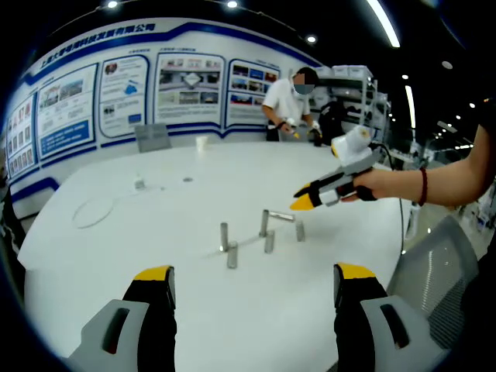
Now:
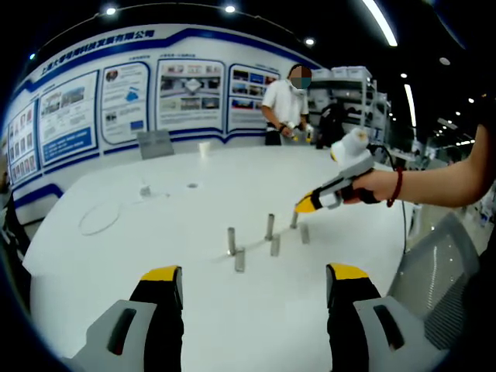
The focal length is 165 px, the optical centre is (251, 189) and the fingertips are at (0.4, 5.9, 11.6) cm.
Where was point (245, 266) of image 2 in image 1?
[238, 263]
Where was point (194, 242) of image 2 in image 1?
[186, 237]
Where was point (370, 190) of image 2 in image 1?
[369, 188]
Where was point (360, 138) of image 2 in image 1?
[363, 135]
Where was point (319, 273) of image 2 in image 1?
[316, 272]
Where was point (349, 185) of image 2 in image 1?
[350, 182]
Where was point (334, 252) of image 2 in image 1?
[330, 250]
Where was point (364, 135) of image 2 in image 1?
[366, 133]
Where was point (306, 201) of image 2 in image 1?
[304, 198]
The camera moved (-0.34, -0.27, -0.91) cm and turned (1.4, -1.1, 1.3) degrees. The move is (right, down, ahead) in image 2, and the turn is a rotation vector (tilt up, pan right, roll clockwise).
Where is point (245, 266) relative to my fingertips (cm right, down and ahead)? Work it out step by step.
Same point in image 1: (238, 263)
Lens distortion: small
With the camera's turn undone = (238, 263) rotated by (-1.4, 1.1, -1.3) degrees = (243, 268)
Disparity in x = 243 − 245 = -2 px, too small to triangulate
Estimated depth ≈ 25.9 cm
Right of the camera ≈ -1.0 cm
Down from the camera ≈ 13.1 cm
From the fingertips = (right, down, depth) − fingertips = (-1.0, 13.1, 25.9) − (0.4, 5.9, 11.6) = (-1.4, 7.2, 14.3) cm
Between the fingers? no
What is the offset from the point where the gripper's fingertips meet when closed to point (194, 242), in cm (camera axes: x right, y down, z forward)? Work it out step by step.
Same point in image 1: (186, 237)
Lens distortion: small
With the camera's turn undone = (186, 237) rotated by (-1.4, 1.1, -1.3) degrees = (190, 242)
Disparity in x = 190 − 194 = -4 px, too small to triangulate
Estimated depth ≈ 30.4 cm
Right of the camera ≈ -11.5 cm
Down from the camera ≈ 10.5 cm
From the fingertips = (right, down, depth) − fingertips = (-11.5, 10.5, 30.4) − (0.4, 5.9, 11.6) = (-11.9, 4.6, 18.8) cm
Between the fingers? no
